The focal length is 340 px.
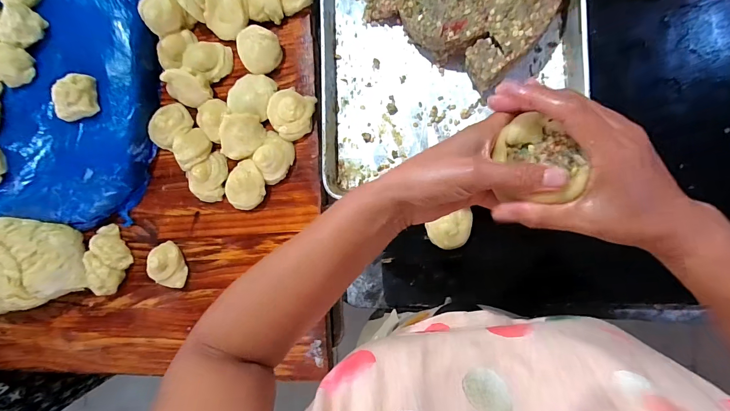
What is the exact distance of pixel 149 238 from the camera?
2.206ft

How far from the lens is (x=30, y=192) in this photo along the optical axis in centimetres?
62.5

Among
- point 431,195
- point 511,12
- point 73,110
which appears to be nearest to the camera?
point 431,195

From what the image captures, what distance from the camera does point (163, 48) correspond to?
2.059ft

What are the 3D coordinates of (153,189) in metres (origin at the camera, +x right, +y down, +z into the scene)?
(-0.411, -0.030, 0.671)

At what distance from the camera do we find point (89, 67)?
610 millimetres

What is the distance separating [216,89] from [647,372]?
690mm

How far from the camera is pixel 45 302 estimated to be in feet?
2.132

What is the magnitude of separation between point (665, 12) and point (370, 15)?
465 millimetres

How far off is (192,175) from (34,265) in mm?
361

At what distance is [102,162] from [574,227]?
73.0cm

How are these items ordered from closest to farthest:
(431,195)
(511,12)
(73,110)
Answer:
1. (431,195)
2. (511,12)
3. (73,110)

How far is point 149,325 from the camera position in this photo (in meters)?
0.649

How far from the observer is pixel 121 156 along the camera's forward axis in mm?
623

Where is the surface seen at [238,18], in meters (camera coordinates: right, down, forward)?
(-0.223, -0.329, 0.607)

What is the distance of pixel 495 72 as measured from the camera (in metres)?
0.517

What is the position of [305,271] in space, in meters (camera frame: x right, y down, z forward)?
(-0.046, 0.051, 0.267)

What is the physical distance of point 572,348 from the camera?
9.72 inches

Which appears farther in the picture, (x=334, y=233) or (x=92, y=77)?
(x=92, y=77)

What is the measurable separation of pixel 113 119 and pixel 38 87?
0.155 metres

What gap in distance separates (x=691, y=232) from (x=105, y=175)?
79.3 centimetres

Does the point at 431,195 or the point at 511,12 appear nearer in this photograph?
the point at 431,195

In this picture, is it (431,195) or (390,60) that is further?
(390,60)
